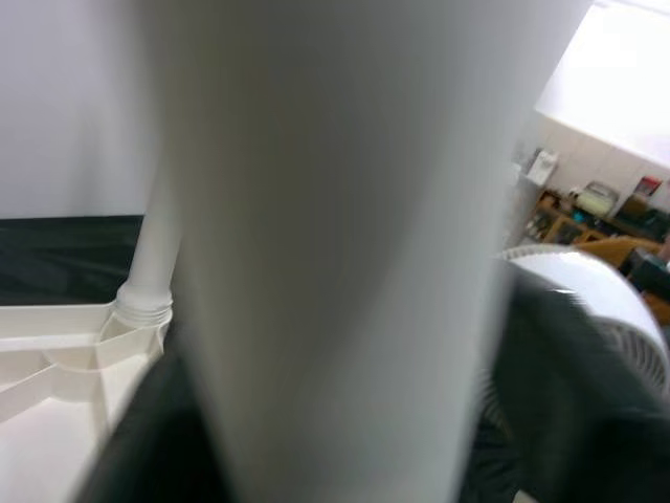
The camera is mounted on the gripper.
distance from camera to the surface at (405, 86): 0.05 m
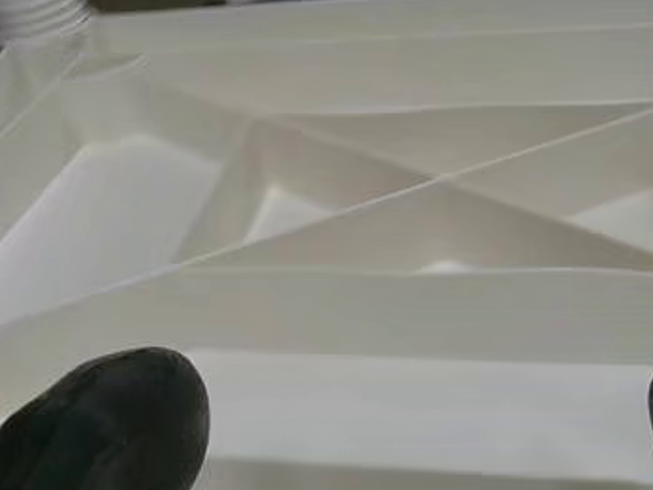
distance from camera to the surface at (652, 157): 0.25 m
